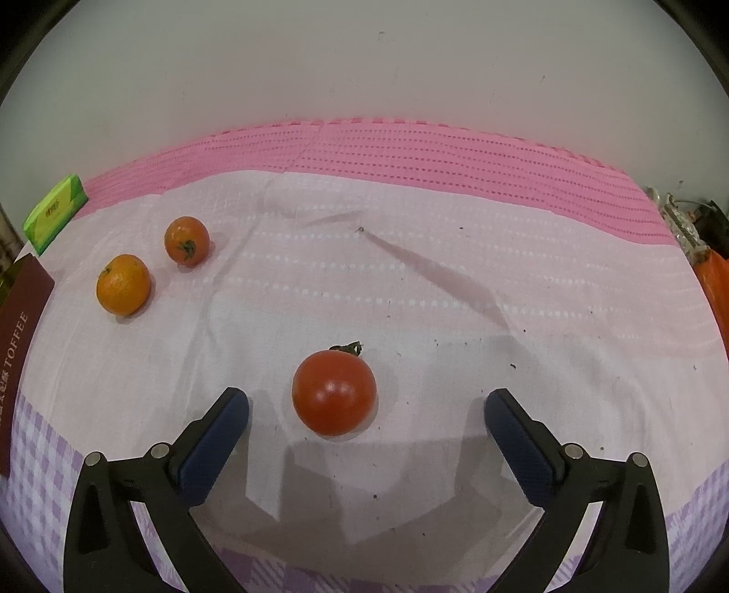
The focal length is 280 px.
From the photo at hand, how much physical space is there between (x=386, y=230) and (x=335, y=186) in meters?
0.068

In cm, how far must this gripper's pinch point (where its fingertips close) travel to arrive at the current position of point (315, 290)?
5.3

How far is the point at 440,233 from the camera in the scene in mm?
160

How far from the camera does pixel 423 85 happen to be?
9.48 inches

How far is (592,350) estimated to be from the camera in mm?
111

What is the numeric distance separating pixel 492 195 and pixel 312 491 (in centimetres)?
23.0

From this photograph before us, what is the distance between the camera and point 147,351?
11.9 cm

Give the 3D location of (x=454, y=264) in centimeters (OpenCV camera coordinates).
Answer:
(4.5, -2.2, 13.8)

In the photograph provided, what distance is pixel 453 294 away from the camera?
0.433 ft

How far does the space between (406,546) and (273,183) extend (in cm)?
23.1

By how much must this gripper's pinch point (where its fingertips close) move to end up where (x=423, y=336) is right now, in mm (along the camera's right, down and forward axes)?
(24, -24, -7)

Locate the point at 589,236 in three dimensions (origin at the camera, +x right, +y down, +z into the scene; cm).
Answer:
(18.7, -6.1, 17.5)

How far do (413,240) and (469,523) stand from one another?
0.138 m

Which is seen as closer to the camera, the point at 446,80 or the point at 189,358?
the point at 189,358

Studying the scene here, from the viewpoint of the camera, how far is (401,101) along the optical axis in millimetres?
260

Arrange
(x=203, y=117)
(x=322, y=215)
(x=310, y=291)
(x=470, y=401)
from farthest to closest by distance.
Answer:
1. (x=203, y=117)
2. (x=322, y=215)
3. (x=310, y=291)
4. (x=470, y=401)

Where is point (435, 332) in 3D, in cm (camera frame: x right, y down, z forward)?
(3.1, 1.1, 12.3)

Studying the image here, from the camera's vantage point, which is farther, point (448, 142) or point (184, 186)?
point (448, 142)

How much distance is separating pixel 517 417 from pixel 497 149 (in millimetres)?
277

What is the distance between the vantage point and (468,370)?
0.371ft

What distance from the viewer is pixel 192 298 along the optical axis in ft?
0.448

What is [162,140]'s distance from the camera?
289mm

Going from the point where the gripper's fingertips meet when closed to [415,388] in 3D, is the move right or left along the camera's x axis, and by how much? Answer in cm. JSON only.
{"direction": "right", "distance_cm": 1.9}

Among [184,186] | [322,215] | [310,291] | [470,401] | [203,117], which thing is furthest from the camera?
[203,117]

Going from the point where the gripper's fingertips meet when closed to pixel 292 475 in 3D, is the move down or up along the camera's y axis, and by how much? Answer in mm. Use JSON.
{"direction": "down", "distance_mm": 26}

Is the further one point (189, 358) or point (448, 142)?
point (448, 142)

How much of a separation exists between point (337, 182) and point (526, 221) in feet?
0.475
